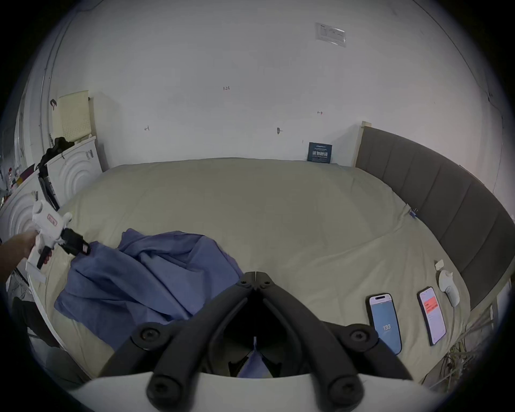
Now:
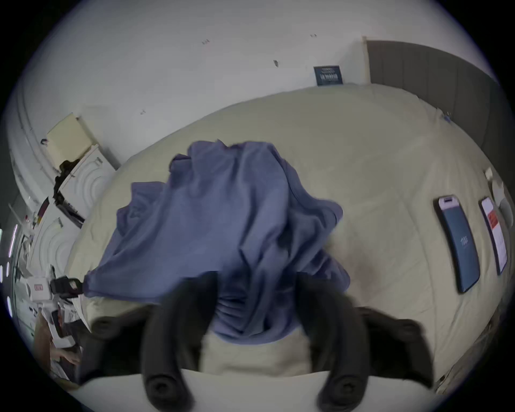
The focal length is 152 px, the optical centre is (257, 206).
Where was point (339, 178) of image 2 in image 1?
[297, 274]
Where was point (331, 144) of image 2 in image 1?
[299, 239]
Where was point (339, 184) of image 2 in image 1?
[295, 279]
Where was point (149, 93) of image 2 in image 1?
[159, 113]
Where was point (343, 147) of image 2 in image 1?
[308, 244]
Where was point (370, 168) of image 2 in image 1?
[325, 267]
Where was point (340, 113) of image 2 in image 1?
[317, 203]
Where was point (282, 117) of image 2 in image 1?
[267, 193]
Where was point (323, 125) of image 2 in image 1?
[298, 215]
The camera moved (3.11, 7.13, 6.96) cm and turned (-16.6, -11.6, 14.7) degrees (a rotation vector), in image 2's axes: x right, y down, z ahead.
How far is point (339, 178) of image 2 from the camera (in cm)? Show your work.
In image 1: (297, 274)
Lens distortion: too large to triangulate
Depth by eye ~ 23.3 cm
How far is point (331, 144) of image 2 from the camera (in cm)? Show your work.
In image 1: (299, 239)
Lens distortion: too large to triangulate
Depth by eye ~ 29.2 cm
